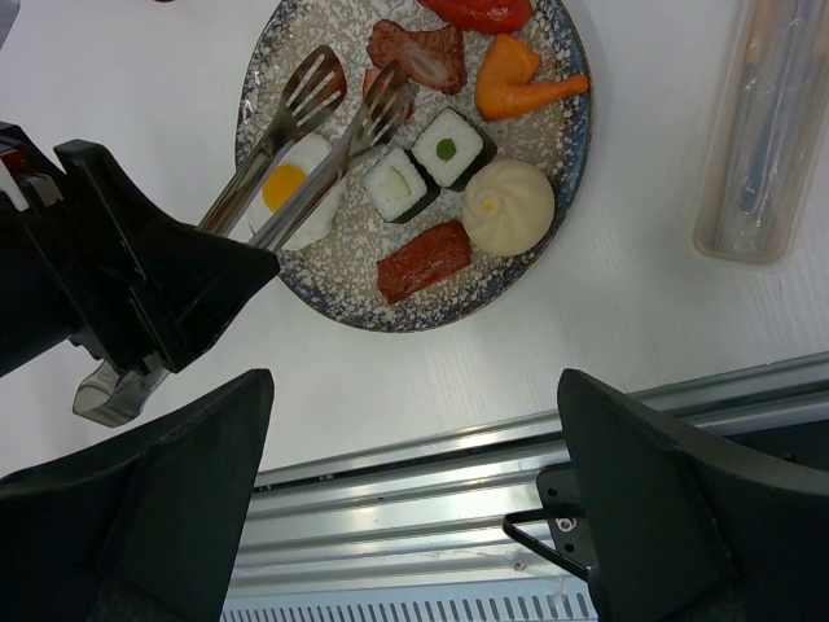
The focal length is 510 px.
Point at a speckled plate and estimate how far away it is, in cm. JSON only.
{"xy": [332, 272], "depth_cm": 39.6}
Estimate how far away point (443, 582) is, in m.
0.40
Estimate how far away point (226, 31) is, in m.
0.42
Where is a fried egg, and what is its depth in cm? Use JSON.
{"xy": [308, 152], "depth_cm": 38.5}
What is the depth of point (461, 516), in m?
0.38
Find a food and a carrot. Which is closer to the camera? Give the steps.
Food: at (438, 252), depth ~ 34.4 cm
Carrot: at (505, 93), depth ~ 31.0 cm
Comparison: 31.0 < 34.4
Closer to the camera: carrot
